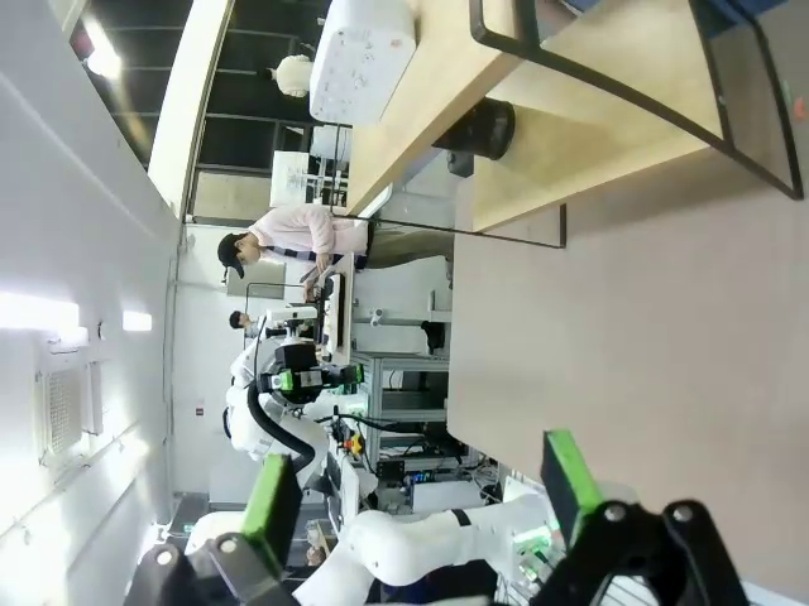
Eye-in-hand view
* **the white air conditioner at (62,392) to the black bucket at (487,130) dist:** 3111 mm.
